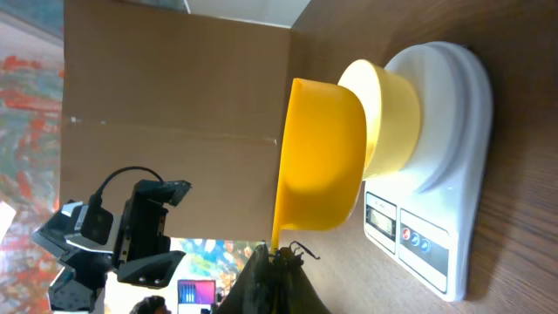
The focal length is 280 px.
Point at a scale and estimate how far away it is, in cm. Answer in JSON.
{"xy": [421, 205], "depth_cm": 25.7}
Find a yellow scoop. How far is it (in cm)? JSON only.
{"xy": [342, 140], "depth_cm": 10.3}
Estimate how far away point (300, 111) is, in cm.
10.4
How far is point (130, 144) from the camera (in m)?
1.00
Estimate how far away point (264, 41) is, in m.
1.01
